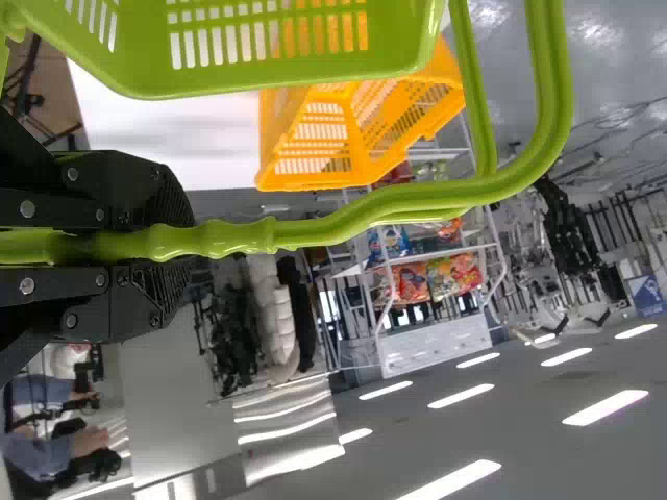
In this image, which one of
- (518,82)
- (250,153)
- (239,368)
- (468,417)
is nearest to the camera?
(250,153)

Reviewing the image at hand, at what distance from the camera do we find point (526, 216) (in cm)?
396.5

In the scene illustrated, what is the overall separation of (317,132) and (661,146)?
5361 millimetres

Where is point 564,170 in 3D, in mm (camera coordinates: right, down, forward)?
(2608, -854, 4575)

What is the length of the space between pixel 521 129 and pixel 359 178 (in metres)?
2.838

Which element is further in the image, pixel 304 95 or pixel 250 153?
pixel 250 153

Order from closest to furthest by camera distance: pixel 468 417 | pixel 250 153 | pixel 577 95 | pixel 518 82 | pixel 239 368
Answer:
pixel 250 153 < pixel 518 82 < pixel 577 95 < pixel 239 368 < pixel 468 417

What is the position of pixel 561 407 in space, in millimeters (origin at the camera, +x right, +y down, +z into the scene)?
(2768, 1963, 4913)

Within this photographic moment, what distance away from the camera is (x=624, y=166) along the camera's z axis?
5.081 m

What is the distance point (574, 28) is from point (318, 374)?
3.378 metres

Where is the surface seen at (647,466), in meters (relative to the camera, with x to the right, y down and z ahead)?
(2.440, 1.708, 3.146)

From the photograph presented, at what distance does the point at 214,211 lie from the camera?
137.77 inches

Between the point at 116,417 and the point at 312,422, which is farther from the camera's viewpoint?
the point at 312,422

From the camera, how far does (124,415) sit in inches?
140.84

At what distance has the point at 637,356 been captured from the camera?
631.1 centimetres

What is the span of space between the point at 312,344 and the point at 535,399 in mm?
3573

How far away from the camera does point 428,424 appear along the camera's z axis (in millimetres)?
5410

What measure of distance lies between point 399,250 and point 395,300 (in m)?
0.260

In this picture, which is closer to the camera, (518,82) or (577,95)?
(518,82)

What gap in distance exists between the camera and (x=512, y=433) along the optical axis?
4.436 m

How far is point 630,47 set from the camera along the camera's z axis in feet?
7.628

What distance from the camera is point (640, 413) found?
4173mm

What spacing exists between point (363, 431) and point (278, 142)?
5.919 metres
